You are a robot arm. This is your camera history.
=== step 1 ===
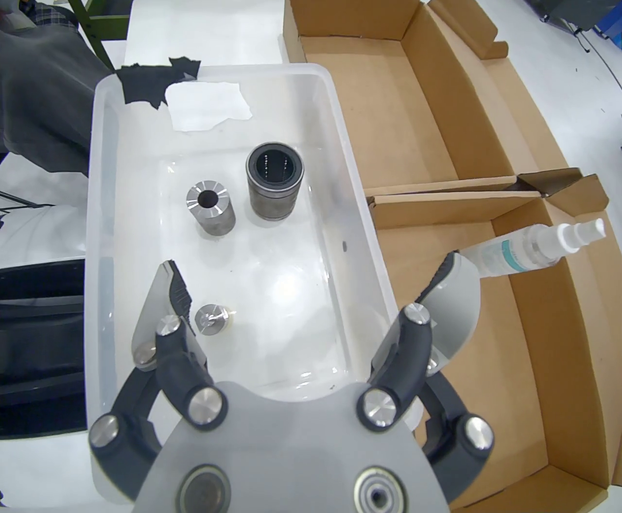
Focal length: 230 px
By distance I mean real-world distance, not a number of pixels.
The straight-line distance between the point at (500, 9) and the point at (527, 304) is 2.97 metres.
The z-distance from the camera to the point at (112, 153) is 0.18 metres.
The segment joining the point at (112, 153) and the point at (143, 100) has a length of 0.06 metres.
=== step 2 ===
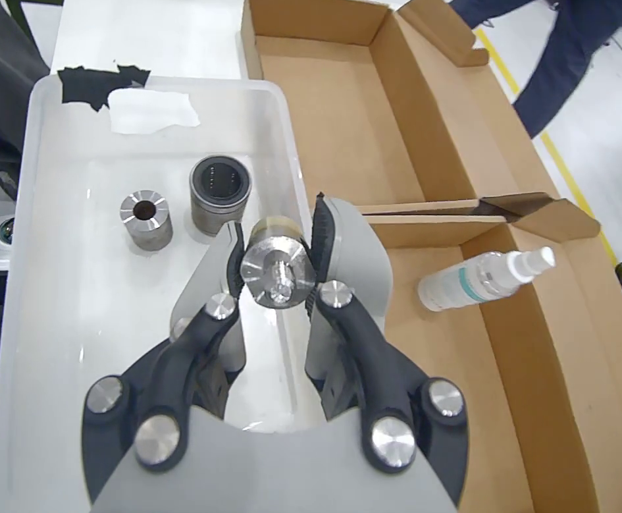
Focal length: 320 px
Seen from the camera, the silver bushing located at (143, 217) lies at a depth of 0.26 metres.
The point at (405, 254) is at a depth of 0.37 metres.
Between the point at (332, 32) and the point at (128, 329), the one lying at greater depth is the point at (332, 32).
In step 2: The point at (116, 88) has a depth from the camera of 0.23 metres.
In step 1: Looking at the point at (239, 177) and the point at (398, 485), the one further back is the point at (239, 177).
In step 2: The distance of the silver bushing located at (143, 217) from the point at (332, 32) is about 0.39 metres.
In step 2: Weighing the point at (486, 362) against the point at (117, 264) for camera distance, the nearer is the point at (117, 264).
